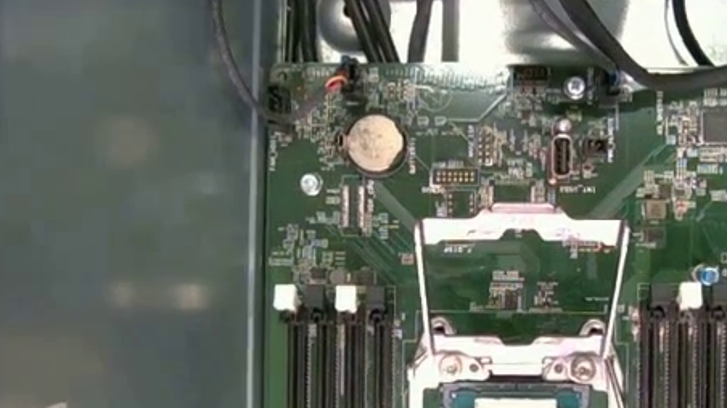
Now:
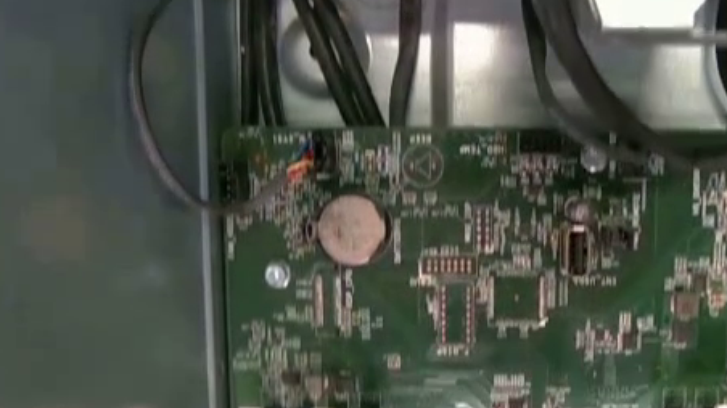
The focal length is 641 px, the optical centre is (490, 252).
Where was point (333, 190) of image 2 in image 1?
[361, 113]
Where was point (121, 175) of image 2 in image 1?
[201, 65]
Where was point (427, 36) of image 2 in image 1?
[439, 0]
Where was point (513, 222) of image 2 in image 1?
[509, 140]
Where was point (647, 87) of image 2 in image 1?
[620, 36]
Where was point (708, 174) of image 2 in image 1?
[669, 101]
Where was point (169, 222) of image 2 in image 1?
[229, 121]
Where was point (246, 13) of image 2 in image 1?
out of view
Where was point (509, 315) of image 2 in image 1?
hidden
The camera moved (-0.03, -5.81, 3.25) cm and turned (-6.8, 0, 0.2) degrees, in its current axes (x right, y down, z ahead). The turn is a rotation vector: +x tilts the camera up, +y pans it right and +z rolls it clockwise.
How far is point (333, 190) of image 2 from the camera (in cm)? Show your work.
In image 1: (361, 113)
Lens distortion: small
Without the rotation = (361, 113) rotated by (6.8, 0, -0.2) degrees = (356, 31)
Parallax in y = 31 - 190 = -159 px
Pixels from centre = 31 - 252 = -221 px
Depth = (focal length * move down - pixels from centre * move ahead) / parallax = (641 * (-5.81) - (-221) * 3.25) / (-159) = (-3724.21 - (-718.25)) / (-159) = -3005.96 / (-159) = 18.9 cm
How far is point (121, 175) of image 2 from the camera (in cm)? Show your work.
In image 1: (201, 65)
Lens distortion: small
Without the rotation = (201, 65) rotated by (6.8, 0, -0.2) degrees = (188, -20)
Parallax in y = -20 - 175 = -195 px
Pixels from centre = -20 - 252 = -272 px
Depth = (focal length * move down - pixels from centre * move ahead) / parallax = (641 * (-5.81) - (-272) * 3.25) / (-195) = (-3724.21 - (-884)) / (-195) = -2840.21 / (-195) = 14.6 cm
